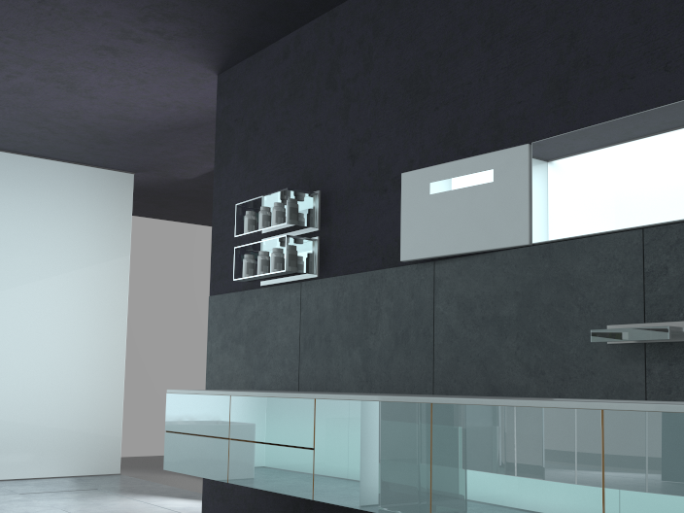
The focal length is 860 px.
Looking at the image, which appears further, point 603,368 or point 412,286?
point 412,286

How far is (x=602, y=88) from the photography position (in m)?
4.17

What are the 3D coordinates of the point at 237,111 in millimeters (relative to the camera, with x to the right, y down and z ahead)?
(-862, -1199, 7230)

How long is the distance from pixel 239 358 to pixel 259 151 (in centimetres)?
163

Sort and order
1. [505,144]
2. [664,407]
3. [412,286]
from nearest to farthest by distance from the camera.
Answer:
[664,407] < [505,144] < [412,286]

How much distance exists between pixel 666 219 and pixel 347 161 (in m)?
2.57

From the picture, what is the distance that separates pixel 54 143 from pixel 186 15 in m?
4.10

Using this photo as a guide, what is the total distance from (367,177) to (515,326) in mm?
1674

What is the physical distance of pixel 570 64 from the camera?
4349 mm

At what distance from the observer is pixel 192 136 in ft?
31.1

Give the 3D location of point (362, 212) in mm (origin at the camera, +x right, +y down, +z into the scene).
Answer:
(138, -288, 5659)

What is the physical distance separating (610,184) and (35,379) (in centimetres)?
800

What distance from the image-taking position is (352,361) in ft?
18.2

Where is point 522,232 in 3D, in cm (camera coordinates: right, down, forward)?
(93, -12, 444)

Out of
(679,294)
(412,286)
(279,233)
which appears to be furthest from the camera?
(279,233)

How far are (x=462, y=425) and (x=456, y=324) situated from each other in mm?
1207

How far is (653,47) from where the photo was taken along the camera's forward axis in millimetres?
3956

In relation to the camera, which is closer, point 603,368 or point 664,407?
point 664,407

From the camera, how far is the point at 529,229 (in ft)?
14.5

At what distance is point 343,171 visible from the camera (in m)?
5.89

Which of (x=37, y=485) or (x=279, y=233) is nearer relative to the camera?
(x=279, y=233)

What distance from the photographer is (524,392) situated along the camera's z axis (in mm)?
4332

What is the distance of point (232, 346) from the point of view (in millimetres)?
6857
